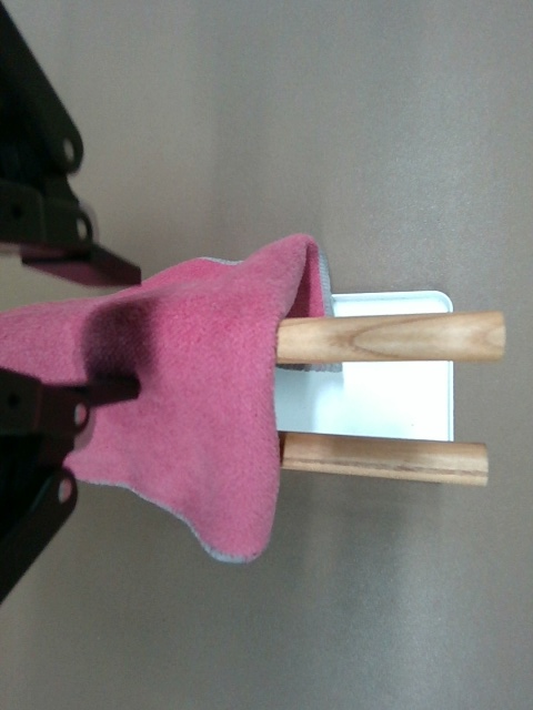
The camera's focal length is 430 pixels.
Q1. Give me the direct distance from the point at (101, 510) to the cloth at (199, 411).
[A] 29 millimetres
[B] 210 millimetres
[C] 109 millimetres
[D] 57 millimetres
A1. [B]

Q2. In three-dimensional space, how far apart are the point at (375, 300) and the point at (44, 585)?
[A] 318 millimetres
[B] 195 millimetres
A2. [A]

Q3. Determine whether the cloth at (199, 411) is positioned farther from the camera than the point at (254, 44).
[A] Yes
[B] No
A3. [B]

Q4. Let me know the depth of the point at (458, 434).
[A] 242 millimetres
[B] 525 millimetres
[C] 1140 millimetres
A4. [A]

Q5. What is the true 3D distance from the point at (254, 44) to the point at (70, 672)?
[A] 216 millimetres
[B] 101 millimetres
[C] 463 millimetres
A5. [C]

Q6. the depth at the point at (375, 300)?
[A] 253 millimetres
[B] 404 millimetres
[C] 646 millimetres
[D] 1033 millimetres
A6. [A]

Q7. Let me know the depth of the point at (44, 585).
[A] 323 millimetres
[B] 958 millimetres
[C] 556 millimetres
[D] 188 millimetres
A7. [A]

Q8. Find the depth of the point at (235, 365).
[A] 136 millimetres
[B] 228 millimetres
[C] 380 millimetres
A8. [A]

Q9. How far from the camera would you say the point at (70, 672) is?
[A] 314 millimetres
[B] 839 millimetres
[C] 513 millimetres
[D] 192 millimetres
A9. [A]

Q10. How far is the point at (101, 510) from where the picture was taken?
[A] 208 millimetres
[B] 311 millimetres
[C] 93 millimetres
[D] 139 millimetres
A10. [B]

